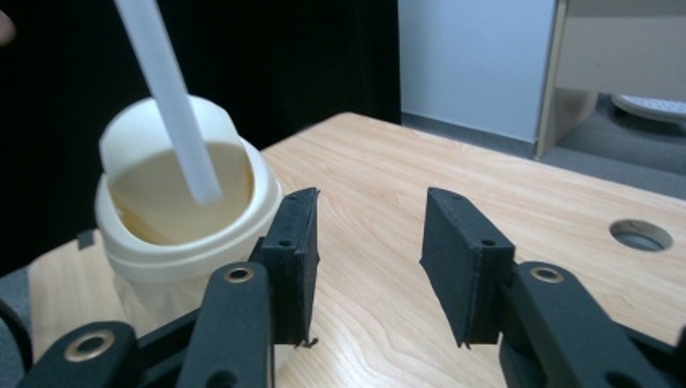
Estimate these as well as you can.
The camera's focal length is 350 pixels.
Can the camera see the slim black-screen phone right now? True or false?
False.
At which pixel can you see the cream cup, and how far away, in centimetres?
[185, 212], 24.8cm
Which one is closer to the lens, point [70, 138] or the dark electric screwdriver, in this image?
No dark electric screwdriver in view.
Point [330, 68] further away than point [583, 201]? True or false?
True.
